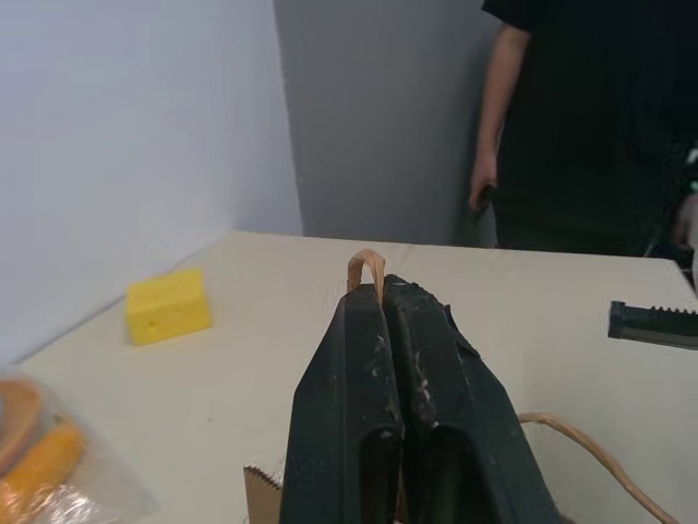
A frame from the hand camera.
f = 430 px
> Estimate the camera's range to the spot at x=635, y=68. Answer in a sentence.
In this image, the depth of the spot at x=635, y=68 is roughly 83.5 centimeters.
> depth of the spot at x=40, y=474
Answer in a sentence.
The camera's distance to the spot at x=40, y=474 comes out to 33.9 centimeters.
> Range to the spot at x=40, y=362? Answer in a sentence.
The z-distance from the camera to the spot at x=40, y=362 is 53.1 centimeters.
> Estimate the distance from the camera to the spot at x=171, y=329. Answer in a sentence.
The spot at x=171, y=329 appears at a camera distance of 55.9 centimeters.
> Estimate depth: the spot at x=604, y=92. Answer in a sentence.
The spot at x=604, y=92 lies at roughly 84.6 centimeters from the camera.
